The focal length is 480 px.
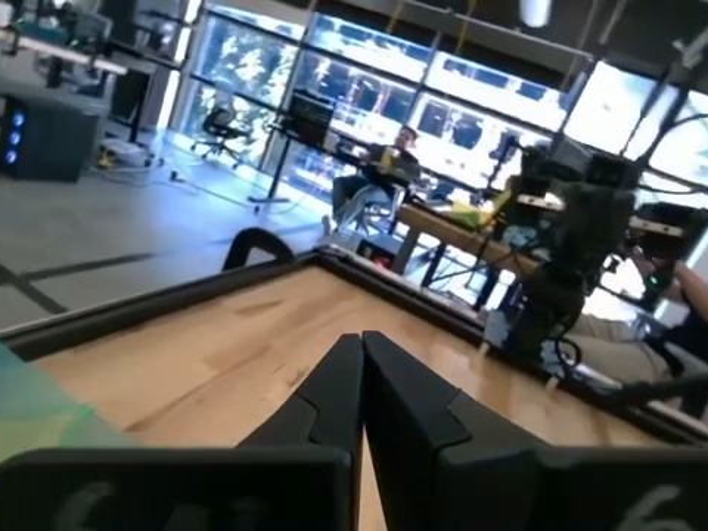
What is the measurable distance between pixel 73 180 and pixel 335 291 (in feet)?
10.594

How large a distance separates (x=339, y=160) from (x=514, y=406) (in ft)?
12.006

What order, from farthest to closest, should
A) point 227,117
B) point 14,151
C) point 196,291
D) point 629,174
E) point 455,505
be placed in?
point 227,117 > point 14,151 > point 629,174 > point 196,291 > point 455,505

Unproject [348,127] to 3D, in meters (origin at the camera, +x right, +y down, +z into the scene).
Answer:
(-0.054, -1.200, 4.183)

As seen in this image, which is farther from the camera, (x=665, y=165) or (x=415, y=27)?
(x=415, y=27)

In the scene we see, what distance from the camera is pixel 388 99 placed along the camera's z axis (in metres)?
4.075

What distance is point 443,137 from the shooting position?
3.947 meters

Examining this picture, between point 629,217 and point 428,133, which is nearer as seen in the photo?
point 629,217

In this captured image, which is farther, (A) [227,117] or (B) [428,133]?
(A) [227,117]

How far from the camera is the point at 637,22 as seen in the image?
349.1 cm

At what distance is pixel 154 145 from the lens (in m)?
4.503

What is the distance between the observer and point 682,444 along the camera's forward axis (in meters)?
0.704

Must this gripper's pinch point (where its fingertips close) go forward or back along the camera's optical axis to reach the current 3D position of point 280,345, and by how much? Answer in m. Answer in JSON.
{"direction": "forward", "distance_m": 0.389}

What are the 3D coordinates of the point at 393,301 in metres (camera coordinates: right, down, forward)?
(0.062, 0.060, 0.796)

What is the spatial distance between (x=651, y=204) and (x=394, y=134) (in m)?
3.662

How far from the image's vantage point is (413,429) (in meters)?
0.068

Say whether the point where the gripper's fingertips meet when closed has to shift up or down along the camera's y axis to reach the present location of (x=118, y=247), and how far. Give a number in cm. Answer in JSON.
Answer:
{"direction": "up", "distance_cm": 12.2}

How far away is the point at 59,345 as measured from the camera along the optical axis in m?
0.352

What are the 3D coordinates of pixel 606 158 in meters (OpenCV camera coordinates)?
(0.300, -0.128, 0.596)

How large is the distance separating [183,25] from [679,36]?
3945 millimetres

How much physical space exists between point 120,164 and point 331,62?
201.8cm

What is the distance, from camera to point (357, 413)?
0.225ft

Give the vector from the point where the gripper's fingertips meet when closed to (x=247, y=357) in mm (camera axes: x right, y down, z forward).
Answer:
(-104, 68, 341)

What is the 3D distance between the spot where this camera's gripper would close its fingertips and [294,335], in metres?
0.434

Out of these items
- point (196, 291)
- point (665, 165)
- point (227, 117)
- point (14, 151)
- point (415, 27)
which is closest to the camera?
point (196, 291)

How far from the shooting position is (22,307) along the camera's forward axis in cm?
172.9

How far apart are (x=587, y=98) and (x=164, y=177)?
3481mm
